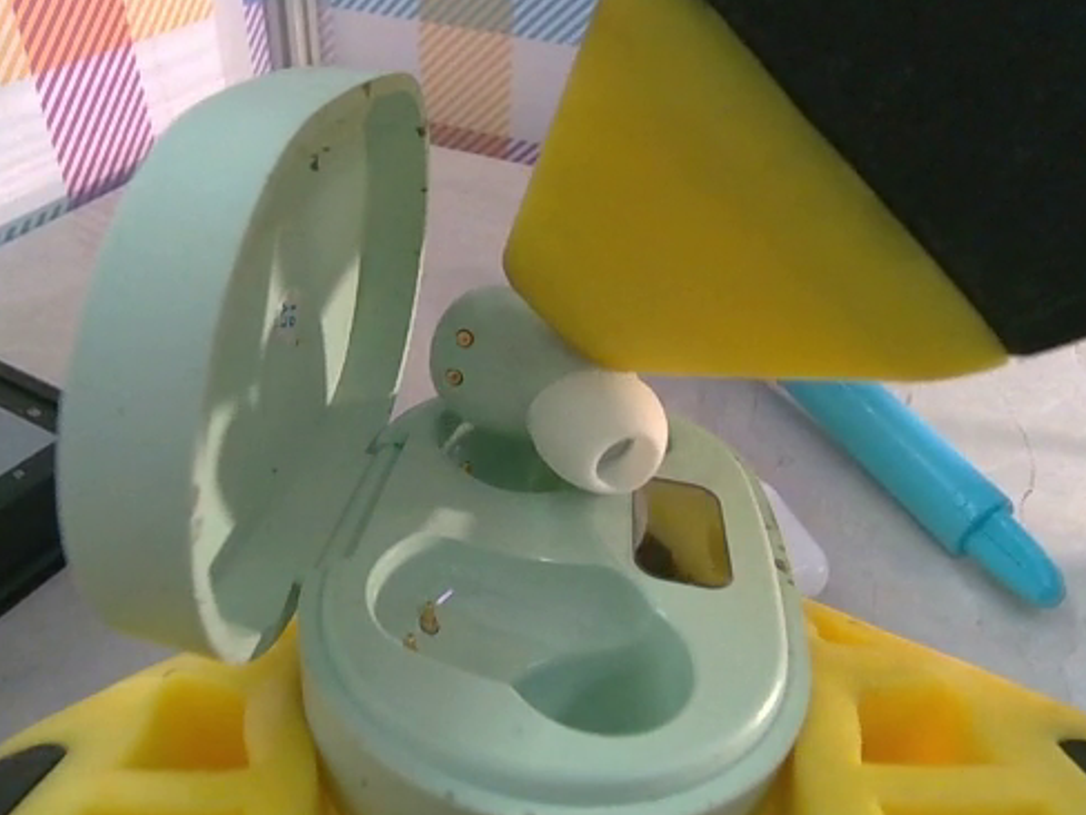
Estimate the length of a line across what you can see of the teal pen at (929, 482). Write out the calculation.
Real span ≈ 3.1 cm
Opposite edges: (907, 506), (958, 453)
Apparent span = √((958 - 907)² + (506 - 453)²) = 74 px
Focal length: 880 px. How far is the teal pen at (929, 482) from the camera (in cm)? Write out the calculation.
Depth = focal length · real span / apparent span = 880 · 3.1 / 74 = 36.9 cm
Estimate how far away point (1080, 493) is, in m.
0.400
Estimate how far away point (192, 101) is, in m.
0.707
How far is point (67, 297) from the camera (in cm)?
49.1
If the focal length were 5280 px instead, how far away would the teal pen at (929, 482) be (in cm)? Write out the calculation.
Depth = focal length · real span / apparent span = 5280 · 3.1 / 74 = 221.2 cm
